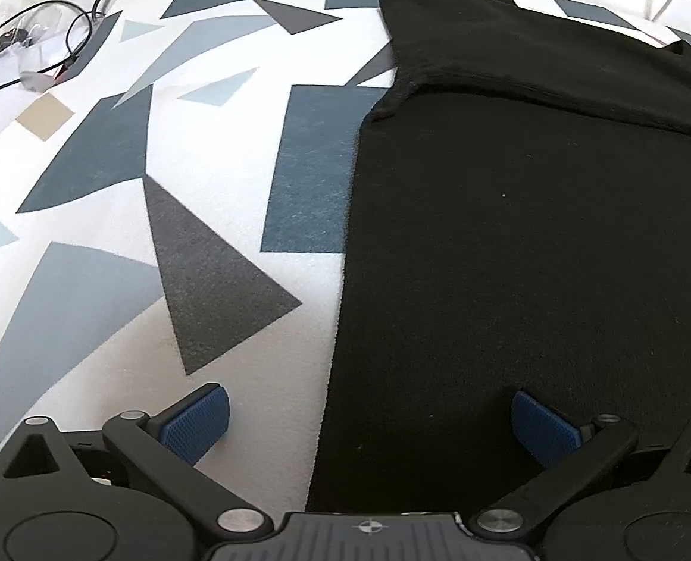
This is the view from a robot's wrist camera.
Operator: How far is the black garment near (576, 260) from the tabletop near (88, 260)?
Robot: roughly 239mm
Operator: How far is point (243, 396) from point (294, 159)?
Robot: roughly 133mm
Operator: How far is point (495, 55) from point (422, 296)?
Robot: roughly 200mm
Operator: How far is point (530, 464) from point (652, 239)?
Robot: roughly 139mm
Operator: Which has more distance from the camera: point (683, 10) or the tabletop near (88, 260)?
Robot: point (683, 10)
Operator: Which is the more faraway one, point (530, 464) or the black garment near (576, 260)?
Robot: the black garment near (576, 260)
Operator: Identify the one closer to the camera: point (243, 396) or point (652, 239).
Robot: point (243, 396)
